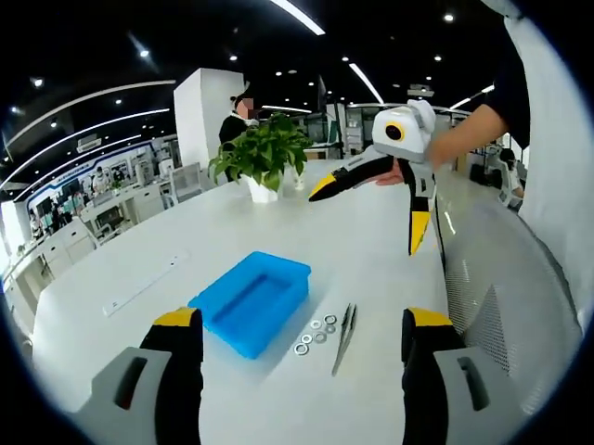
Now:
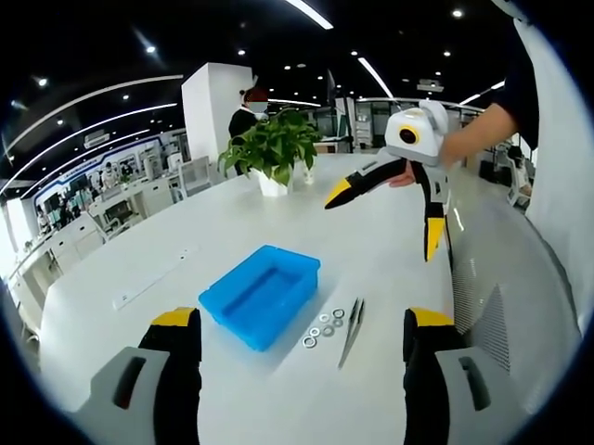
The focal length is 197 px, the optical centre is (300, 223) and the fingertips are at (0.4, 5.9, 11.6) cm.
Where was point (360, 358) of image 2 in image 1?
[354, 364]
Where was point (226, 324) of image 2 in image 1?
[216, 332]
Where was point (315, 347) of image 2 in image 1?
[307, 354]
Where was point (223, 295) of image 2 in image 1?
[213, 302]
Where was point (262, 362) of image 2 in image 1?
[254, 370]
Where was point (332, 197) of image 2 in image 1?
[316, 190]
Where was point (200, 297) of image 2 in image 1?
[190, 303]
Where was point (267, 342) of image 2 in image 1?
[259, 349]
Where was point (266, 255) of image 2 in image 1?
[256, 261]
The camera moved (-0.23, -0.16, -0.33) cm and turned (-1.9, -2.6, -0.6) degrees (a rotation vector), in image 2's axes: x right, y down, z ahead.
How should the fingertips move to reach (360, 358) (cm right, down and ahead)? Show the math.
Same point in image 1: (354, 364)
Lens distortion: too large to triangulate
Depth ≈ 19.5 cm
Right of the camera ≈ 7.5 cm
Down from the camera ≈ 17.0 cm
From the fingertips = (right, down, depth) - fingertips = (7.5, 17.0, 19.5) - (0.4, 5.9, 11.6) = (7.1, 11.1, 7.9) cm
Would closing now pinch that exact spot? no
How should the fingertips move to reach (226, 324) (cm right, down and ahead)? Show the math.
Same point in image 1: (216, 332)
Lens distortion: too large to triangulate
Depth ≈ 21.0 cm
Right of the camera ≈ -9.3 cm
Down from the camera ≈ 12.8 cm
From the fingertips = (right, down, depth) - fingertips = (-9.3, 12.8, 21.0) - (0.4, 5.9, 11.6) = (-9.7, 6.9, 9.4) cm
Would closing now pinch that exact spot? no
